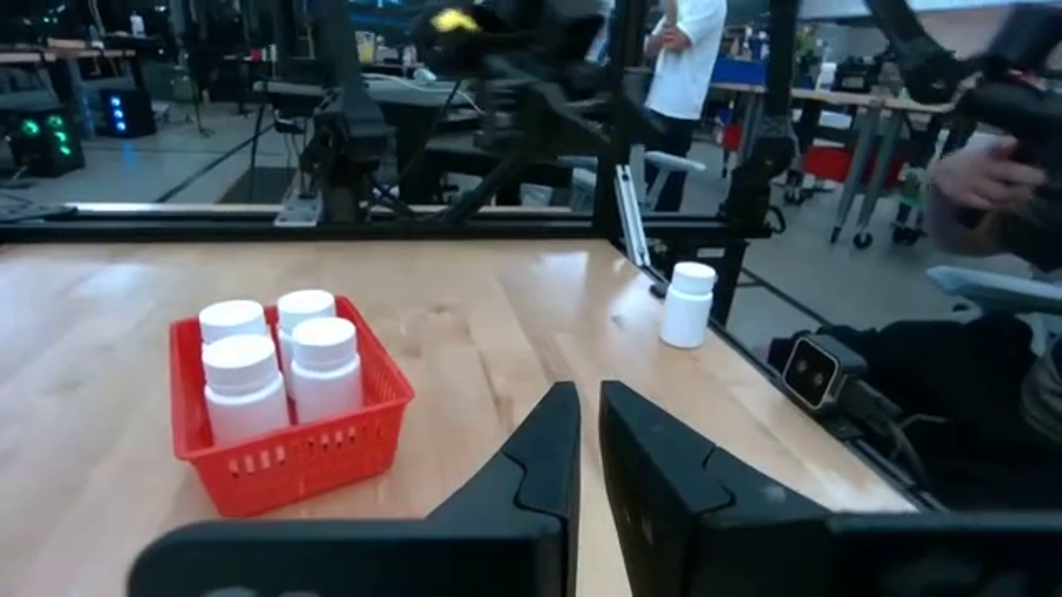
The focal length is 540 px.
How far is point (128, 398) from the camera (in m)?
0.357
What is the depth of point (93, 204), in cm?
69.3
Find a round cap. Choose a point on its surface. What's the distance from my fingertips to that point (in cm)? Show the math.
Where the fingertips would meet: at (585, 397), depth ≈ 11.0 cm
Round cap: at (304, 305), depth ≈ 34.6 cm
Forward = object depth - fingertip depth = 34.6 - 11.0 = 23.6 cm
Right of the fingertips ≈ -15.9 cm
Down from the fingertips ≈ -1.7 cm
Straight-line distance = √(forward² + right² + down²) = √(23.6² + (-15.9)² + (-1.7)²) = 28.5 cm
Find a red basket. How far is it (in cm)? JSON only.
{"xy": [263, 473], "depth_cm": 26.8}
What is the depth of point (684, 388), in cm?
43.7
